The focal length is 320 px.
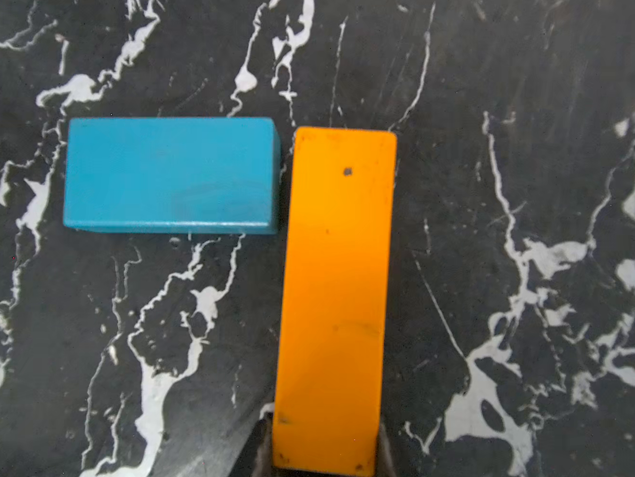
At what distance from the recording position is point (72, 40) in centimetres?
11.2

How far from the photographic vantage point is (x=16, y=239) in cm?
10.6

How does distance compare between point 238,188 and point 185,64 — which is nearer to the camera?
point 238,188

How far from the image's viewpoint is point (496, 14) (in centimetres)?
10.7

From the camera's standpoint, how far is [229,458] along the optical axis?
95 millimetres

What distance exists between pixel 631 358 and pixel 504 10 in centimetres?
11.0

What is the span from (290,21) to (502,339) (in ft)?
0.382

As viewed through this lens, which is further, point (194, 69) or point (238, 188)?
point (194, 69)

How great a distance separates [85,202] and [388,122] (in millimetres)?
91

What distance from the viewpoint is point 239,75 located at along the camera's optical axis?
10.8cm

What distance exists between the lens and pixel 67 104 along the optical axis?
0.110 m

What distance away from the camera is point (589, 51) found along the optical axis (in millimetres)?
104

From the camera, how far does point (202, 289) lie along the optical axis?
0.101 m

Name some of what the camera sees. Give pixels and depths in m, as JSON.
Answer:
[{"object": "orange block", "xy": [335, 297], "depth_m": 0.081}, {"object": "teal block", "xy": [171, 175], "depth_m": 0.091}]

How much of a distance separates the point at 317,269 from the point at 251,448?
0.145 ft

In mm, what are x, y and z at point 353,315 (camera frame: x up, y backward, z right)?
(-18, -80, 9)

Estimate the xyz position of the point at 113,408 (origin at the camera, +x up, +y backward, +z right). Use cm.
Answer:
(-4.8, -9.8, -6.2)
